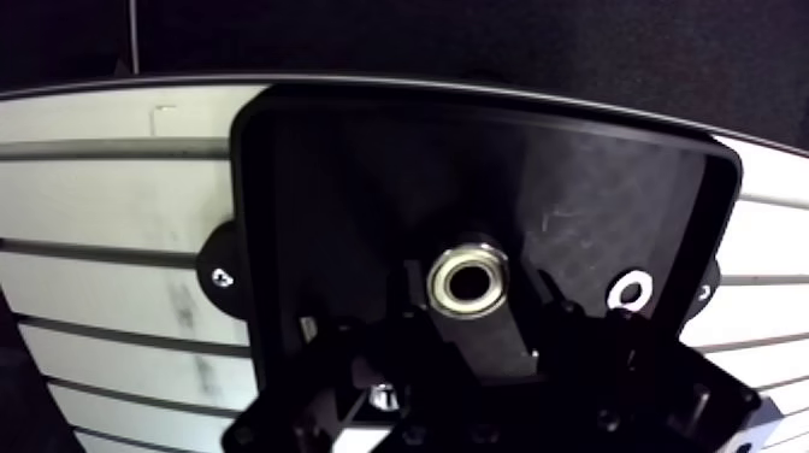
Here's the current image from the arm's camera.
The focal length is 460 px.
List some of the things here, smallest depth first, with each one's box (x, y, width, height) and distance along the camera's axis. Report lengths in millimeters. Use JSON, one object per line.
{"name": "black plastic tray", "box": [231, 82, 509, 304], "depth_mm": 165}
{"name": "white ring", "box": [607, 270, 45, 42], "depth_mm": 187}

